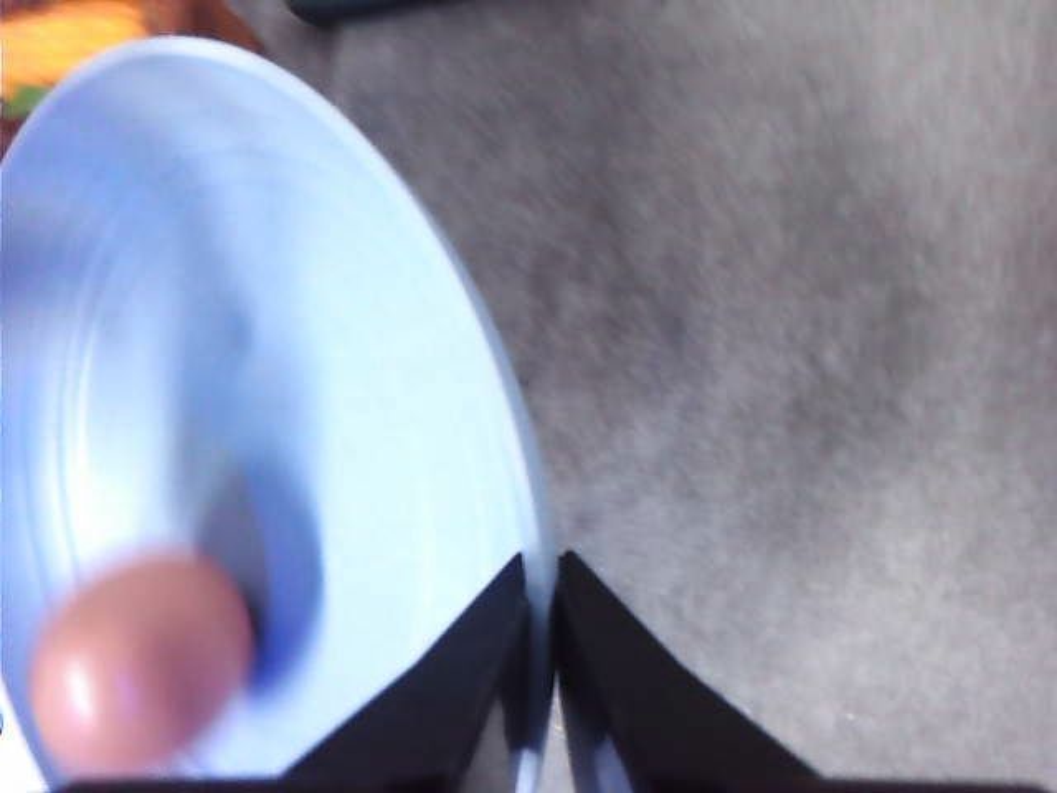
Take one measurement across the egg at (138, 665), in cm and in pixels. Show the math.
Real span ≈ 4.1 cm
Edges: (75, 597), (199, 732)
Apparent span = √((199 − 75)² + (732 − 597)²) = 183 px
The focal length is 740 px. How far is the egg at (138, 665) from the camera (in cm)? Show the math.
Depth = focal length × real span / apparent span = 740 × 4.1 / 183 = 16.6 cm
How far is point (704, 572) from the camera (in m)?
0.202
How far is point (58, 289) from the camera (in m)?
0.193
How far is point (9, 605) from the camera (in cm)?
19.4
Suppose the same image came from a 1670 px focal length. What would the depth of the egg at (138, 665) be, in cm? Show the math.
Depth = focal length × real span / apparent span = 1670 × 4.1 / 183 = 37.4 cm
